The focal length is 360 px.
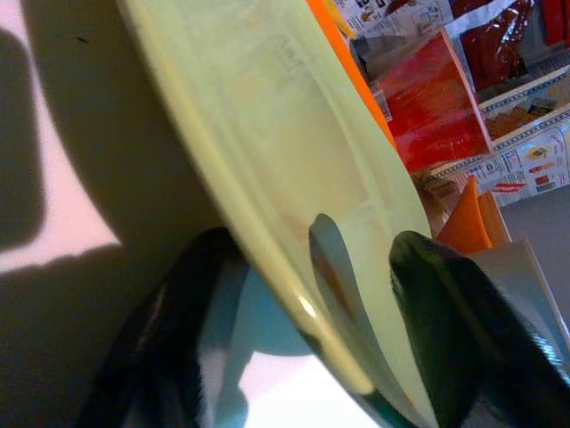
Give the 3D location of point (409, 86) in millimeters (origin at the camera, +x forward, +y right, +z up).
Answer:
(306, 104, 108)

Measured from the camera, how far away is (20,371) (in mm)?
61

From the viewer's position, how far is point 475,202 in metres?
0.335

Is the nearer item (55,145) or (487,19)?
(55,145)

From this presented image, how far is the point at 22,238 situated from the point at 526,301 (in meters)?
0.245

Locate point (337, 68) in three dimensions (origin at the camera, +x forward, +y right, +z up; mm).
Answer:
(225, 31, 91)

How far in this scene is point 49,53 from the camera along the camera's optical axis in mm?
83

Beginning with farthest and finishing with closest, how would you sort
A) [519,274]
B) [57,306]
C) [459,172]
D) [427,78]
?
[459,172] > [427,78] > [519,274] > [57,306]

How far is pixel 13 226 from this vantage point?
2.66 inches

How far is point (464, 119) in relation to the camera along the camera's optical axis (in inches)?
11.38

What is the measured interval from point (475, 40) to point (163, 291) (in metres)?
0.386

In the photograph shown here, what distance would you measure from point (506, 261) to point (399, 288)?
0.184 metres

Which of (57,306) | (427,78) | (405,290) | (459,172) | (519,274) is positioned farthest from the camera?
(459,172)

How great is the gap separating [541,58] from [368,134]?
29.4cm

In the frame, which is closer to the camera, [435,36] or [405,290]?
[405,290]

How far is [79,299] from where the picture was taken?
0.071 metres

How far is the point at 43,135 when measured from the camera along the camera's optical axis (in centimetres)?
7.7

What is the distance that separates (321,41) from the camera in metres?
0.217

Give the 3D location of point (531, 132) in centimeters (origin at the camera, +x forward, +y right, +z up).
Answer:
(35.6, 24.2, 8.1)

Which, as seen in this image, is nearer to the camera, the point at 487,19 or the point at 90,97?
the point at 90,97

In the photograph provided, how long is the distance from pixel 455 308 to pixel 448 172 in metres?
0.368

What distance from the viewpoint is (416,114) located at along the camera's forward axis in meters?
0.306
